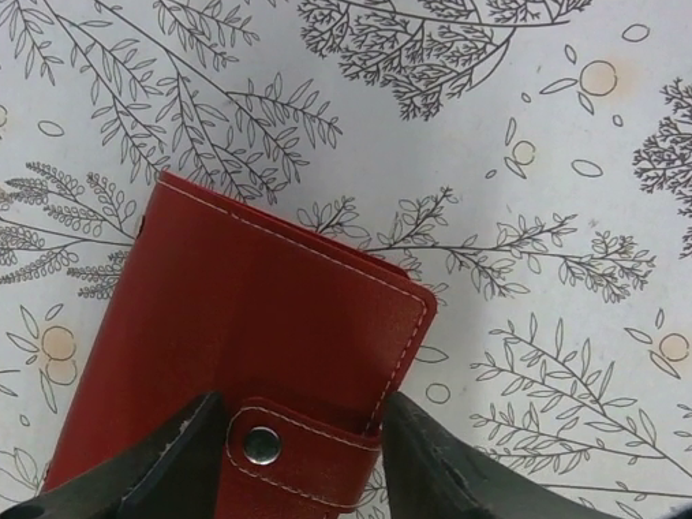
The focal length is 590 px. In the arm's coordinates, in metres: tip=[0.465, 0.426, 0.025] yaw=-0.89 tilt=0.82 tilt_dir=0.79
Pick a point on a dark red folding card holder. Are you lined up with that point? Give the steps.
Dark red folding card holder: at (264, 316)
Where the gripper would land, going straight down: (301, 405)
Offset right in the picture ≈ -0.009 m
Offset up in the picture ≈ 0.023 m
Picture right, in the arm's axes = (cos(yaw), sin(yaw)) = (cos(-0.89), sin(-0.89)) = (0.629, -0.777)
Picture up, in the arm's axes = (-sin(yaw), cos(yaw)) = (0.777, 0.629)
Move = offset right × picture right + offset up × picture up = -0.009 × (0.629, -0.777) + 0.023 × (0.777, 0.629) = (0.012, 0.021) m
Target = tip + move = (0.465, 0.426) + (0.012, 0.021) = (0.477, 0.447) m
Length of the move = √(0.012² + 0.021²) = 0.024 m
Lined up (within 0.02 m)? 0.024 ≥ 0.02, so no
